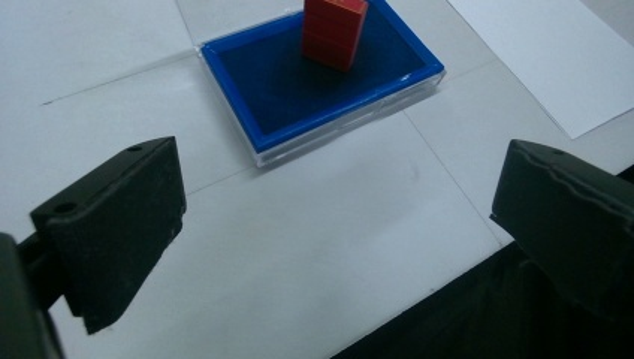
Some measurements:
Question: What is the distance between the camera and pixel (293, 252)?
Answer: Roughly 0.169 m from the viewpoint.

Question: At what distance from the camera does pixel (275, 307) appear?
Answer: Maybe 0.157 m.

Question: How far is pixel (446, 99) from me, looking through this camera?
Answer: Depth: 0.218 m.

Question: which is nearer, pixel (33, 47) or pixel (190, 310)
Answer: The nearer one is pixel (190, 310).

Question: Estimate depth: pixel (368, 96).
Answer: Approximately 0.194 m.

